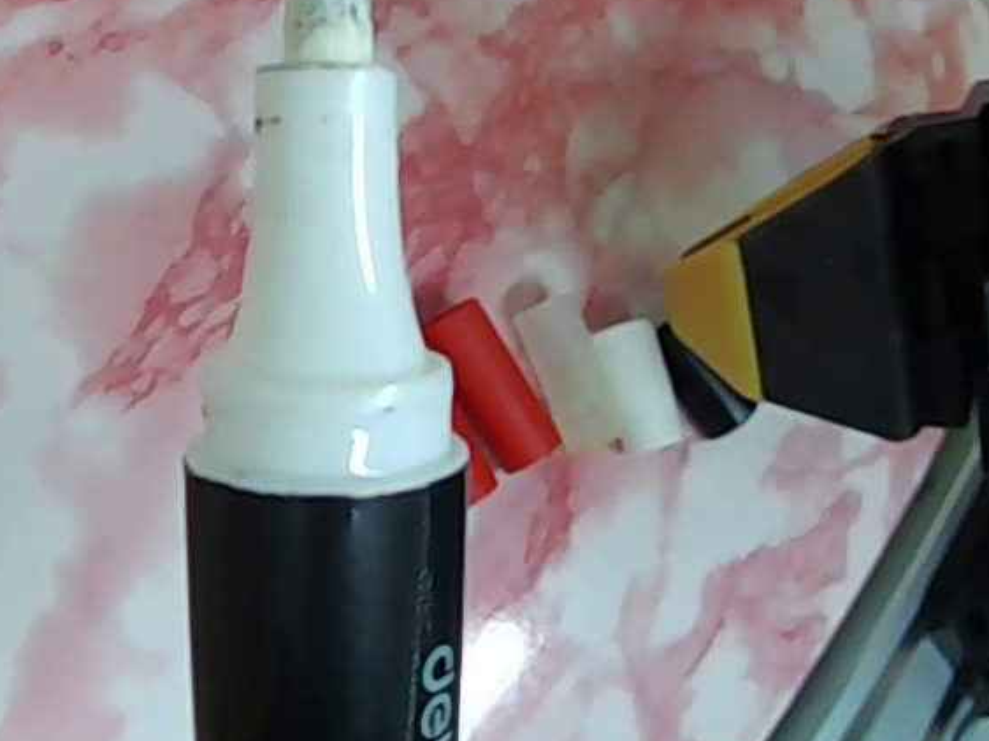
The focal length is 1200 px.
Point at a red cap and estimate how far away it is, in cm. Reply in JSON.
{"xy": [515, 424], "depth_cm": 25.4}
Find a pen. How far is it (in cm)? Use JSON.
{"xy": [327, 460], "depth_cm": 5.5}
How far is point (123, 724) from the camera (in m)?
0.21
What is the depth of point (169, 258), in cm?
25.0
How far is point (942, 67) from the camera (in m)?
0.39
